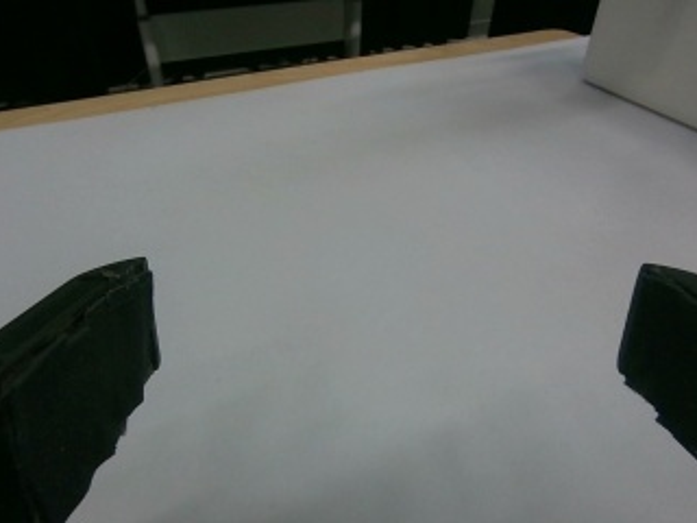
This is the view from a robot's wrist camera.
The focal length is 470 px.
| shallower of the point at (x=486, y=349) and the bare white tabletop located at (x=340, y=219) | point at (x=486, y=349) |
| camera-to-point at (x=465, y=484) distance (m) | 0.161 |
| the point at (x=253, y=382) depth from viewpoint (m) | 0.189 |
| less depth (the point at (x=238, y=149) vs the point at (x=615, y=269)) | point at (x=615, y=269) |
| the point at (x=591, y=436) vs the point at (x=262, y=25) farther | point at (x=262, y=25) |
